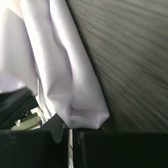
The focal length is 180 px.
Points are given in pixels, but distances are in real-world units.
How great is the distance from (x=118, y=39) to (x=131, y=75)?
0.52 inches

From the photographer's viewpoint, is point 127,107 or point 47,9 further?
point 47,9

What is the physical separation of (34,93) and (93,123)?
106 mm

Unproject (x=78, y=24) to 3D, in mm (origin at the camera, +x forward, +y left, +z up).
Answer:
(86, 3, 29)

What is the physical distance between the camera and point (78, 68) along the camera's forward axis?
8.8 centimetres

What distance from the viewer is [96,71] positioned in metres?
0.090

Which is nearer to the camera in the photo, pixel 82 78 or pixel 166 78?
pixel 166 78

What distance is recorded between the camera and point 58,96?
4.11 inches

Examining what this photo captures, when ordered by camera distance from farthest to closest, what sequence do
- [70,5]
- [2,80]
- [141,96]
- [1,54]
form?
[2,80] > [1,54] > [70,5] > [141,96]

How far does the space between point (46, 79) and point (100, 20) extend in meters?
0.052

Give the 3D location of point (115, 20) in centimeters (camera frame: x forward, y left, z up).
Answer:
(5.9, -1.0, 2.1)

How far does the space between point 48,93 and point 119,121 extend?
0.148ft

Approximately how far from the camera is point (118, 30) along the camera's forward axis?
6.0 centimetres

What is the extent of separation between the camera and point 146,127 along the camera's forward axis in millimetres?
69

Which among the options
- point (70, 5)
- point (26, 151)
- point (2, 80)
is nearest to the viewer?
point (26, 151)

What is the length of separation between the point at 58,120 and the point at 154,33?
0.228 feet

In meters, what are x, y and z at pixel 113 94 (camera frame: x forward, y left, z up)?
(0.083, -0.014, -0.005)

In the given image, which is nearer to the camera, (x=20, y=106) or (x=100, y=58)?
(x=100, y=58)

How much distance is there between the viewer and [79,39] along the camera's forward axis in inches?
3.49

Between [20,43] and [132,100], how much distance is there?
0.116 meters

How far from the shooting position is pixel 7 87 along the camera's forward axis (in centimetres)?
22.2

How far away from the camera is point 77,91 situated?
93mm

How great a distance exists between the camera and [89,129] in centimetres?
9.0
